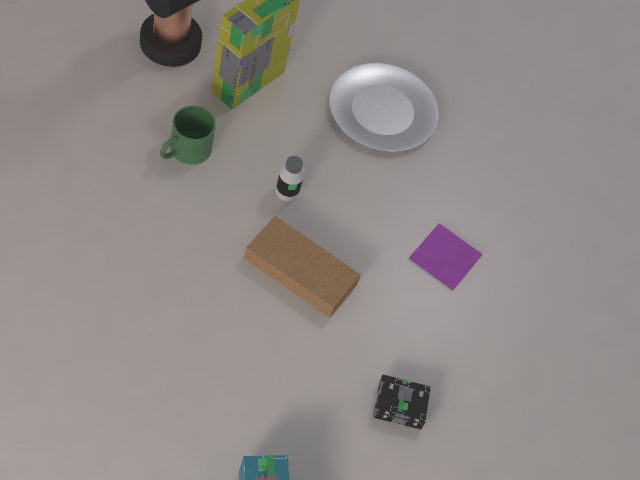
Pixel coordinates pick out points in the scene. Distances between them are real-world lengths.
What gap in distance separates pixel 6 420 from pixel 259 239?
52.2 cm

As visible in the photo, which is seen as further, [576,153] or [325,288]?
[576,153]

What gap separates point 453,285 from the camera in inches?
84.62

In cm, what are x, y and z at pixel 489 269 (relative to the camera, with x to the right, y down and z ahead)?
(30.8, 5.4, 218.6)

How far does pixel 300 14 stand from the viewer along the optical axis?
2.44 meters

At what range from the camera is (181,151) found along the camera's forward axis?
7.125 feet

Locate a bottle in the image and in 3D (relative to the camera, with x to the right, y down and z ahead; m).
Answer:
[290, 179], at (-0.052, -0.107, 2.136)

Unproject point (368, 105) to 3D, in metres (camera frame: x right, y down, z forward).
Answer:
(0.094, -0.261, 2.335)

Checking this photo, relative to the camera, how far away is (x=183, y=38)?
2.29 m

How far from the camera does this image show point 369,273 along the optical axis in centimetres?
214.0

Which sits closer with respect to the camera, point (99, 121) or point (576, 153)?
point (99, 121)

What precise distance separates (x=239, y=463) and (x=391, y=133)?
0.73 m

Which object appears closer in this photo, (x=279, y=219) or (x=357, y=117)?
(x=279, y=219)

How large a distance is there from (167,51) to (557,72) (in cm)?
79.8

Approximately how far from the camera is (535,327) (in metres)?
2.14

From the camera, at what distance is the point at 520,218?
7.408 feet

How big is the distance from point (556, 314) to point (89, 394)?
834 mm

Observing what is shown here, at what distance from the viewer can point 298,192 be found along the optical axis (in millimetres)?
2184
